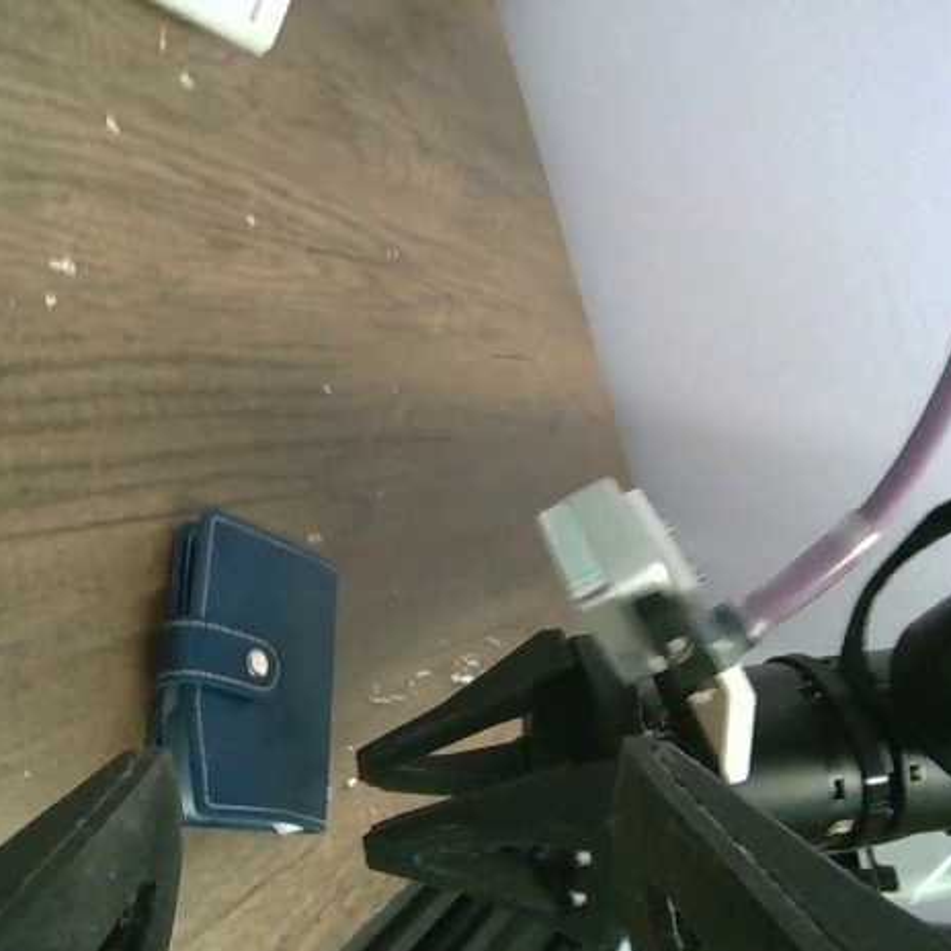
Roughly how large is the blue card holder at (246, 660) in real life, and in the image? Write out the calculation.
Real size ≈ 10.2 cm
Edge pixels: (236, 826), (252, 528)
Size in pixels = √((252 - 236)² + (826 - 528)²) = 298 px
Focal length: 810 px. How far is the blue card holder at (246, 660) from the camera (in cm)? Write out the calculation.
Distance from the camera = focal length · real size / size in pixels = 810 · 10.2 / 298 = 27.7 cm
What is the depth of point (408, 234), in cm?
50.2
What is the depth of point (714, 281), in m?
0.75
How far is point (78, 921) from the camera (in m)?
0.07
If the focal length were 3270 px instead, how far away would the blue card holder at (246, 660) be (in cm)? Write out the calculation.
Distance from the camera = focal length · real size / size in pixels = 3270 · 10.2 / 298 = 111.9 cm
